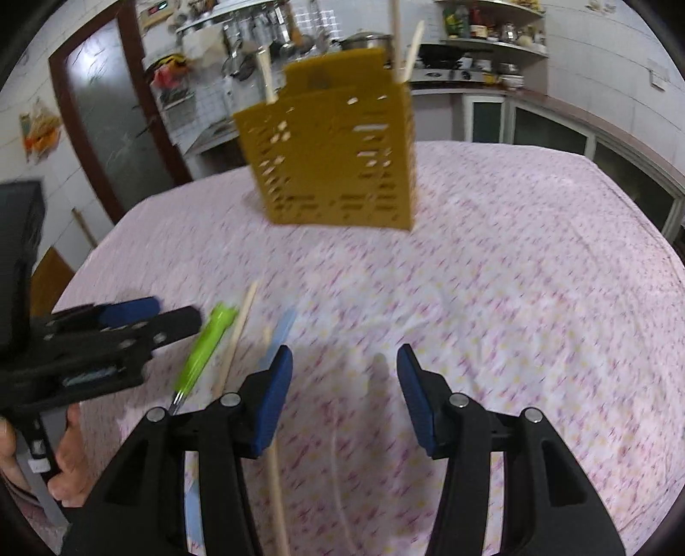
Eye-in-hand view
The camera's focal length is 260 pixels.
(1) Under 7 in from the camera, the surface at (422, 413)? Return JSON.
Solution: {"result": true}
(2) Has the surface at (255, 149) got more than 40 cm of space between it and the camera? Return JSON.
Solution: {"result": false}
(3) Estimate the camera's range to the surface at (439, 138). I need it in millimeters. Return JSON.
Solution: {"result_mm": 1104}
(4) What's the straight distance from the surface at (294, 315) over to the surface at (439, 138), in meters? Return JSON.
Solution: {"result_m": 1.277}
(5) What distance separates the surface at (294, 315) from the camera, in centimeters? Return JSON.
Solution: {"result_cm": 18.7}
